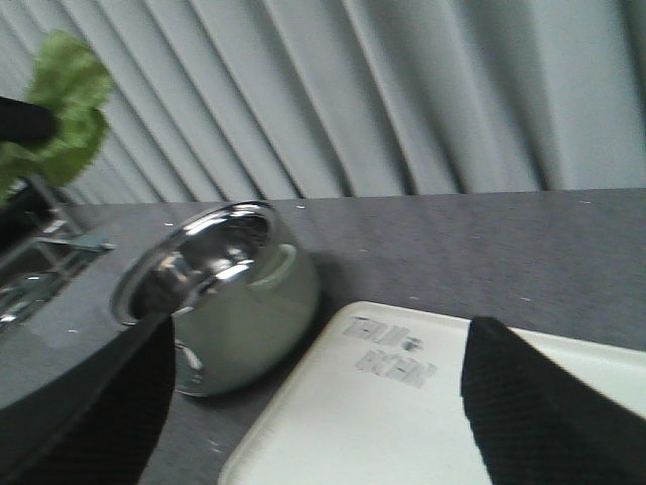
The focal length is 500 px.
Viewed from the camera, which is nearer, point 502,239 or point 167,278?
point 502,239

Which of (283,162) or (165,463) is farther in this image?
(283,162)

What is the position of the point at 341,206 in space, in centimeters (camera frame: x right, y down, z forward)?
(3.5, -3.9, 88.4)

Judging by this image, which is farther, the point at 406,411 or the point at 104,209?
the point at 104,209

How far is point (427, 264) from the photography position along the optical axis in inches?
25.46

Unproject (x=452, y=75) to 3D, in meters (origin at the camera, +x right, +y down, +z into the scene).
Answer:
(0.172, -0.202, 0.658)

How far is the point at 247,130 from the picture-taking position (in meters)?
0.944

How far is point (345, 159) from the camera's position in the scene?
33.22 inches

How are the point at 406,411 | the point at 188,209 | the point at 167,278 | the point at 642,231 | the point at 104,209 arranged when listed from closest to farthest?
the point at 406,411, the point at 642,231, the point at 167,278, the point at 188,209, the point at 104,209

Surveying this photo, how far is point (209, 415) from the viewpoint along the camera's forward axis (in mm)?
581

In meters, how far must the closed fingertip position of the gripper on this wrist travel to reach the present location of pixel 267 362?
0.472

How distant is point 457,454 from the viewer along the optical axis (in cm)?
41.0

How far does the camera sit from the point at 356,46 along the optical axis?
718 millimetres

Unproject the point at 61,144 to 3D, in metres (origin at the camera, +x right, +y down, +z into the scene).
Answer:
(-0.197, -0.064, 0.381)

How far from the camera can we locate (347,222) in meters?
0.827

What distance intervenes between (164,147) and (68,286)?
0.392 m

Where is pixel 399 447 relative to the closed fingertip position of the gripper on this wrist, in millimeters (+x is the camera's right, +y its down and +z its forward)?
(67, 159, 317)

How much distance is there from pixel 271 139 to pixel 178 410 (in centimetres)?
49.8

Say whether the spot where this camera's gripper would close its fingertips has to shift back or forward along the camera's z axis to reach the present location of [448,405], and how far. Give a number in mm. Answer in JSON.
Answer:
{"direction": "forward", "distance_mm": 330}

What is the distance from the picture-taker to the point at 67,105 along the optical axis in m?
0.386

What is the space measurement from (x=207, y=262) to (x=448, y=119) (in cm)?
40.0

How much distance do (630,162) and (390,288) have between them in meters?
0.314

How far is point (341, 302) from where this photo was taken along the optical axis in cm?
65.1

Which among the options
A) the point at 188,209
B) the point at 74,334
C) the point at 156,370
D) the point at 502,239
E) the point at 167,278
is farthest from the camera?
the point at 188,209

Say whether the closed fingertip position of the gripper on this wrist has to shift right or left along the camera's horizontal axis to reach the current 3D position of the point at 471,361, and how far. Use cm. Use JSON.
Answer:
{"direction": "right", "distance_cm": 3.4}

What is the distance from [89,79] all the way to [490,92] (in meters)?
0.454

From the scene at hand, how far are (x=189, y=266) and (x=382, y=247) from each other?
0.907ft
